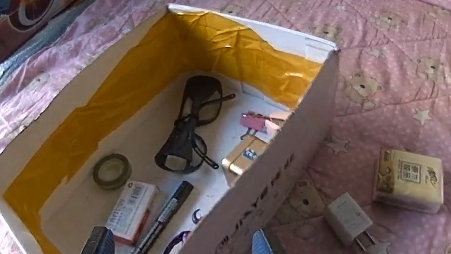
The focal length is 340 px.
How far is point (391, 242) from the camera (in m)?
0.26
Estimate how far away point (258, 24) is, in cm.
32.0
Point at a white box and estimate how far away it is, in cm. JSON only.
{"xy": [270, 190], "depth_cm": 26.1}
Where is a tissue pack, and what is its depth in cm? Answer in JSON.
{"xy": [408, 180], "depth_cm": 26.6}
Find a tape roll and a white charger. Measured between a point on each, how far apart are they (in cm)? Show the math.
Tape roll: at (112, 172), depth ≈ 40.2 cm
White charger: at (348, 222), depth ≈ 27.0 cm
Gap in the image plane ≈ 23.8 cm
Depth gap = 40.2 − 27.0 = 13.2 cm
Total distance = √(gap in the image plane² + depth gap²) = √(23.8² + 13.2²) = 27.2 cm
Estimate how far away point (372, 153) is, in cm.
32.0
